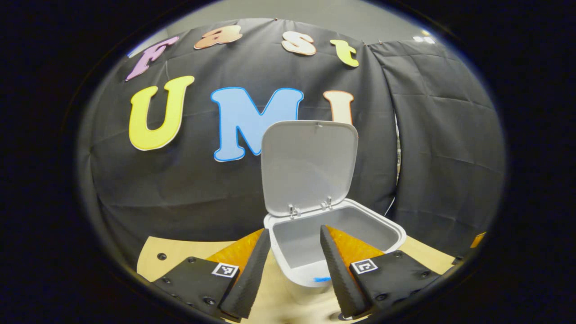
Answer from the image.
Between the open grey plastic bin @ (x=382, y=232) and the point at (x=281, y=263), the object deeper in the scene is the open grey plastic bin @ (x=382, y=232).
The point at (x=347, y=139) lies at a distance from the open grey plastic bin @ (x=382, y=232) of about 21.0 cm.
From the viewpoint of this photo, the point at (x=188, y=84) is 38.1 cm away.
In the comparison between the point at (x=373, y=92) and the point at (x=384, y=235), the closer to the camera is the point at (x=384, y=235).
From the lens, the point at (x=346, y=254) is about 7.7 cm away.
